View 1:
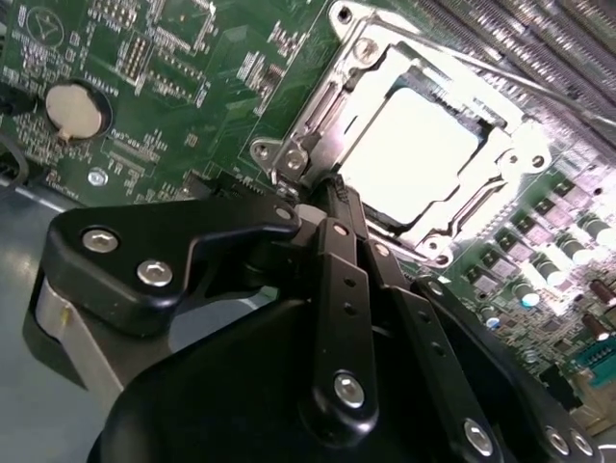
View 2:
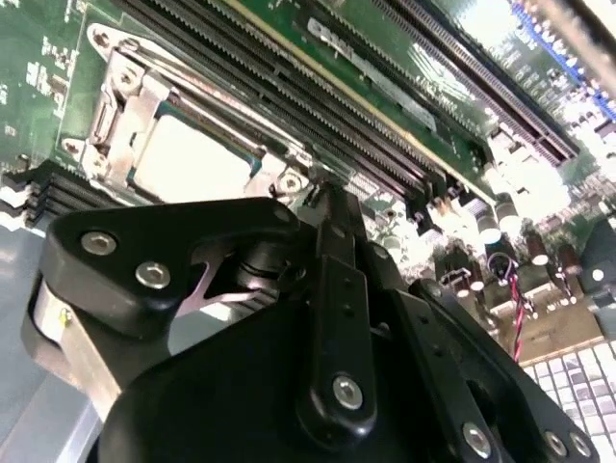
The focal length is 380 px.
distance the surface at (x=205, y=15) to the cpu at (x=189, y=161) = 54 mm
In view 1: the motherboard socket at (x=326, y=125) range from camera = 141 mm
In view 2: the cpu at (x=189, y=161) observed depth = 151 mm
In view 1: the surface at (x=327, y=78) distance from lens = 134 mm
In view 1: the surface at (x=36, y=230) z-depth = 159 mm
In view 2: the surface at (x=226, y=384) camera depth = 64 mm
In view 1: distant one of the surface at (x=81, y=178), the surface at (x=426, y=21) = The surface at (x=81, y=178)
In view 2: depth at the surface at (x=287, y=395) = 67 mm
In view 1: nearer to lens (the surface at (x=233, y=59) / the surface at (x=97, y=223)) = The surface at (x=97, y=223)
